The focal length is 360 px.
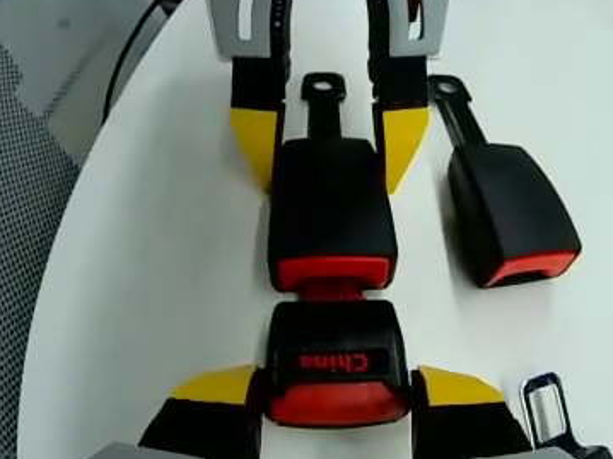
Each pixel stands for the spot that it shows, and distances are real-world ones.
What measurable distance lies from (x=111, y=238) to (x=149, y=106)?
10.6cm

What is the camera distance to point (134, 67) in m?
0.268

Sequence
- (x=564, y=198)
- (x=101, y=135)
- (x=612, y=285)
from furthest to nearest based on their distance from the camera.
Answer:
(x=101, y=135)
(x=564, y=198)
(x=612, y=285)

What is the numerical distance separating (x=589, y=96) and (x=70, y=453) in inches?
17.54

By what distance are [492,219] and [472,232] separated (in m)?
0.014

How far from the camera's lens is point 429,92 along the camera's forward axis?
22.1 cm

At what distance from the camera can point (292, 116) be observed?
0.218m

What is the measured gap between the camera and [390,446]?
126mm

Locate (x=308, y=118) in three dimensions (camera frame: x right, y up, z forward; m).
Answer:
(0.001, 0.067, 0.211)

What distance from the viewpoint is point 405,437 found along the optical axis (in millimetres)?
127

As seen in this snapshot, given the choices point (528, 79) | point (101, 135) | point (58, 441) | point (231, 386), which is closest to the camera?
point (231, 386)

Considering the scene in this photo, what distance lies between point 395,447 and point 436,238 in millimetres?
102

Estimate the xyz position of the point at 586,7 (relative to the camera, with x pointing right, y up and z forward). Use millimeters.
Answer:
(427, 327, 348)

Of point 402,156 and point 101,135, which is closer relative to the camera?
point 402,156

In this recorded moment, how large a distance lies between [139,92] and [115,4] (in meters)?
0.122

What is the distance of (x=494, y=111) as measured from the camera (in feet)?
0.727

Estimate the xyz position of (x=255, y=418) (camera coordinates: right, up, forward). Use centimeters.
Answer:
(-1.4, -5.1, 8.7)

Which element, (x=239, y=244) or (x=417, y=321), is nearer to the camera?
(x=417, y=321)

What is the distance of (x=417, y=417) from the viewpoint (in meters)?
0.086

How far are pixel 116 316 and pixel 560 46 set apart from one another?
17.58 inches

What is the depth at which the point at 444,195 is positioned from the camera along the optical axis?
0.186m

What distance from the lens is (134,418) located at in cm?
13.1

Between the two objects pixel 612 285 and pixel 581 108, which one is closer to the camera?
pixel 612 285
